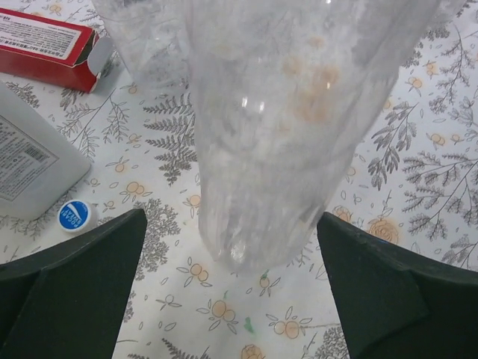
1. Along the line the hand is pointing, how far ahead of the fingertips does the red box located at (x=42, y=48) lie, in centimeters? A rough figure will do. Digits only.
19
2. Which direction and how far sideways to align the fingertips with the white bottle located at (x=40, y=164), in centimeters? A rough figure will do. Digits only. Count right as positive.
-15
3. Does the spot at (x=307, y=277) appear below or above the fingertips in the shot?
below
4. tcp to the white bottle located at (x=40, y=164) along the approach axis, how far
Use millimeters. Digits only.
70
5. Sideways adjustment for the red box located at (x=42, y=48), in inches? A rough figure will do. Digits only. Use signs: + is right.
-7
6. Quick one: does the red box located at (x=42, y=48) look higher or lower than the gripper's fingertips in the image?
higher
